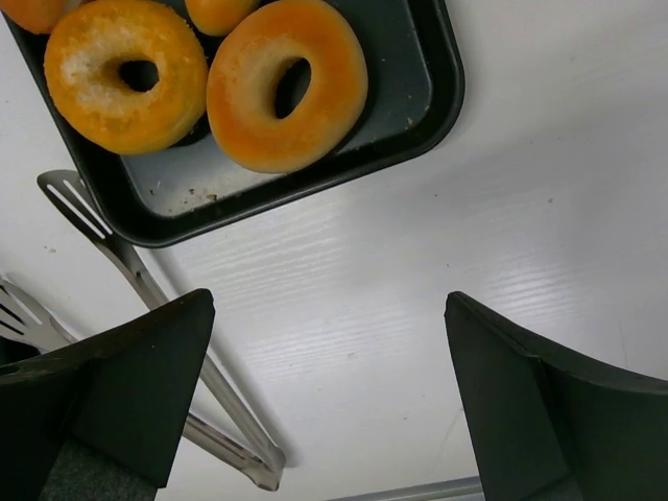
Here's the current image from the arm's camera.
[request] From the camera's point of view, which is nearer: the spot at x=280, y=430 or the spot at x=346, y=238?
[reply] The spot at x=346, y=238.
[request] How far back from the lens is the spot at x=640, y=132? I need it in centimetres.
[reply] Approximately 22.9 cm.
[request] Which object has the greater depth, the spot at x=627, y=375 or the spot at x=406, y=304?
[reply] The spot at x=406, y=304.
[request] The spot at x=383, y=185 closer than 10 cm to the lens? Reply YES or NO.
[reply] NO.
[request] The spot at x=623, y=222 — depth? I need it in centimetres.
[reply] Approximately 24.2 cm.
